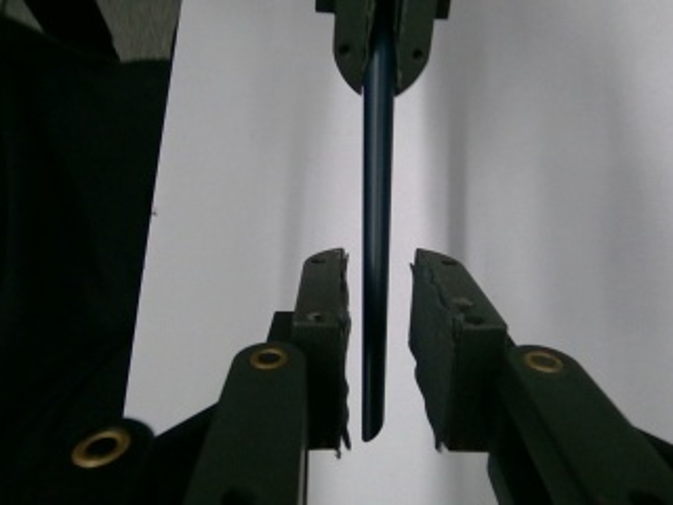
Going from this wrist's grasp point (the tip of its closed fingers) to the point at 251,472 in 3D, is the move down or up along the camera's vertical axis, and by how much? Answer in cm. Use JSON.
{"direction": "down", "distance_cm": 1.7}

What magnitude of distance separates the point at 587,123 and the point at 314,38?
139 millimetres

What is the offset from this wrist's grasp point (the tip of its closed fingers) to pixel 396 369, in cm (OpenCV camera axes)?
(1.6, 4.1, 7.5)

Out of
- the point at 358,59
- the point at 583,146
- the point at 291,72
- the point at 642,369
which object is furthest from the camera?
the point at 291,72

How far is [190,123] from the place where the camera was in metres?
0.23

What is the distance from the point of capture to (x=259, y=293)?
0.20 m

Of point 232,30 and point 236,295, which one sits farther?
point 232,30

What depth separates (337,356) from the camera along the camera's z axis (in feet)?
0.24

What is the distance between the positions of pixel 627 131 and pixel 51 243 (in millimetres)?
331

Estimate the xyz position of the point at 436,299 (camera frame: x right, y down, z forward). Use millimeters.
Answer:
(18, 9, 84)

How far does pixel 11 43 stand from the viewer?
335mm

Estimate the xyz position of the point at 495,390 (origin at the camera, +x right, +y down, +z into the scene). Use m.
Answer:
(0.025, 0.022, 0.073)

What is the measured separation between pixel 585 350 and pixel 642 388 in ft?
0.08

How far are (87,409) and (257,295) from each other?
0.18 m

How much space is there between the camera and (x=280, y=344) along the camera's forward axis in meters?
0.07

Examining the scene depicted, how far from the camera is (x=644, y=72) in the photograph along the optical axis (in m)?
0.21

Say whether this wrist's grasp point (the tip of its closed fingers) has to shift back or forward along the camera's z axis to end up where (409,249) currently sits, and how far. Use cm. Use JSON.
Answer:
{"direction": "forward", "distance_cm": 8.8}

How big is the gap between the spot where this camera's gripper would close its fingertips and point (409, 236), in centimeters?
9.4

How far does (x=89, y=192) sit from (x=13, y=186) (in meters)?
0.04

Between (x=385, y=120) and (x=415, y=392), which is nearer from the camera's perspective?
(x=385, y=120)

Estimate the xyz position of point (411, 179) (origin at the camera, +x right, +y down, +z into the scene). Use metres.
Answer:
(0.034, -0.033, 0.209)

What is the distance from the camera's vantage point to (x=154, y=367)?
0.640 feet

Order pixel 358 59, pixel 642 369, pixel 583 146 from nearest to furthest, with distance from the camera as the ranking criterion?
pixel 358 59, pixel 642 369, pixel 583 146

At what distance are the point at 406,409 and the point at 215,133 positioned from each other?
15.5cm

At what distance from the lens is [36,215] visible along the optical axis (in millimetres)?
291

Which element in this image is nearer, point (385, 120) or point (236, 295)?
point (385, 120)

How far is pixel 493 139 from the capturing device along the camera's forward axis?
21.1 centimetres
